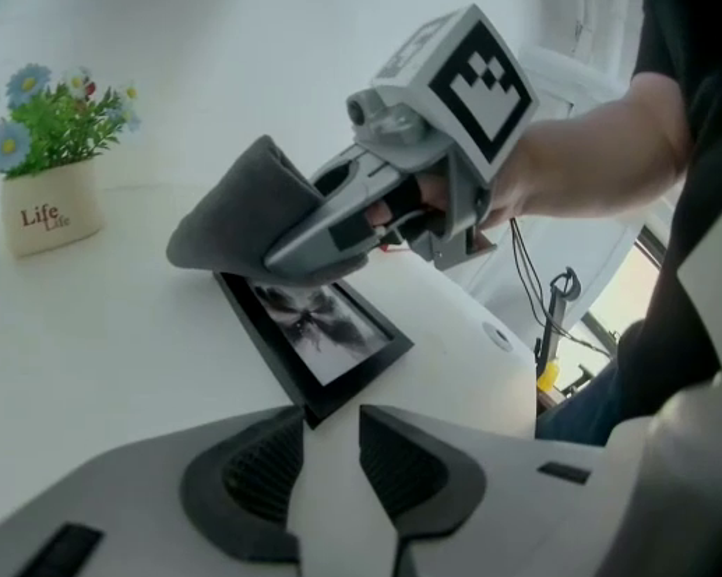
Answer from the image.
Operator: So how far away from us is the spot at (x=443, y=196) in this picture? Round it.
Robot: About 0.12 meters
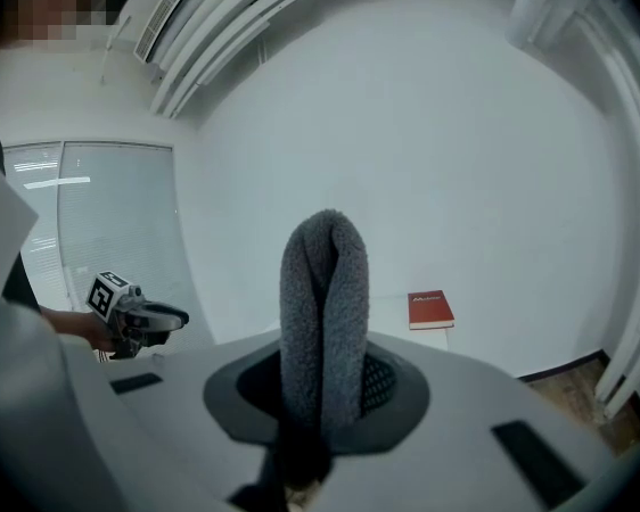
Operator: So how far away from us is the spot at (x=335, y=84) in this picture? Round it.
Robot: About 0.73 meters
